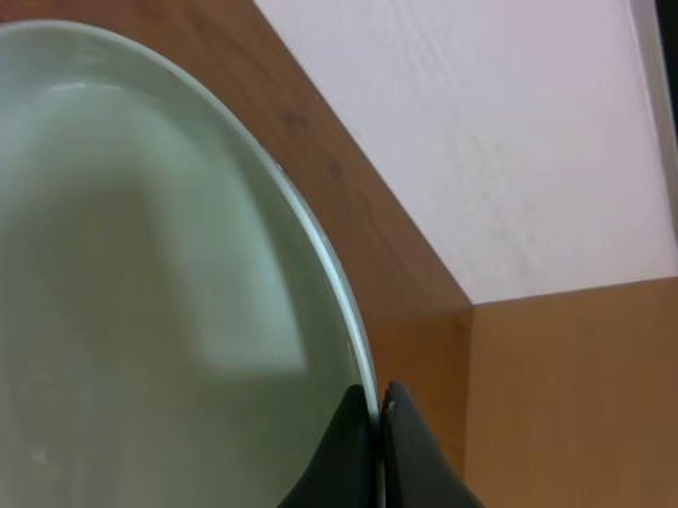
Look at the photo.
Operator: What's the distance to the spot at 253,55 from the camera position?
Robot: Depth: 52.1 cm.
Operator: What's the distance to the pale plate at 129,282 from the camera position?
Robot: Depth: 13.2 cm.
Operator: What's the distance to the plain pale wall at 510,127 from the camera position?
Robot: Depth: 59.7 cm.
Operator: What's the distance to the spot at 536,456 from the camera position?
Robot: Depth: 69.9 cm.
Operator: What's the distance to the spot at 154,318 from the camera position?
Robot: Depth: 13.1 cm.
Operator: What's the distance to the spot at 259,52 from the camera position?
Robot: Depth: 52.9 cm.
